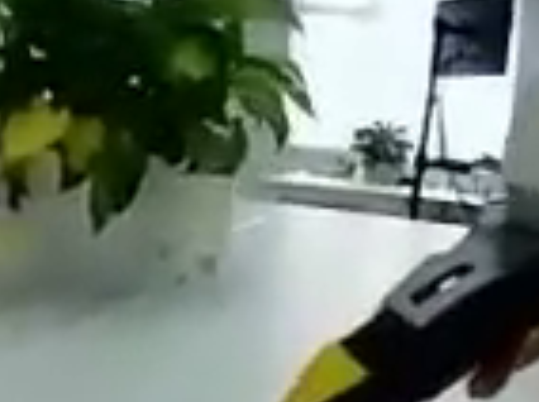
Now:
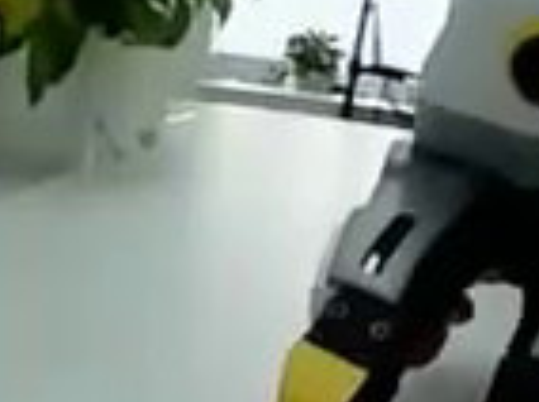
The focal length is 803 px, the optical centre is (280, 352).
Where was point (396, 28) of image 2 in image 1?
[460, 122]
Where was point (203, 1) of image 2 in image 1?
[261, 123]
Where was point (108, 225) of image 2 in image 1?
[169, 359]
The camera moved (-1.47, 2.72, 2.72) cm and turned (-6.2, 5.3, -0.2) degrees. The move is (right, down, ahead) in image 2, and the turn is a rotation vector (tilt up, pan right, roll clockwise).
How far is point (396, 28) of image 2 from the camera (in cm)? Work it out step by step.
In image 1: (460, 122)
Lens distortion: too large to triangulate
Depth by eye ≈ 409.0 cm
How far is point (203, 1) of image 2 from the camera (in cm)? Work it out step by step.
In image 1: (261, 123)
Lens distortion: too large to triangulate
Depth by eye ≈ 70.0 cm
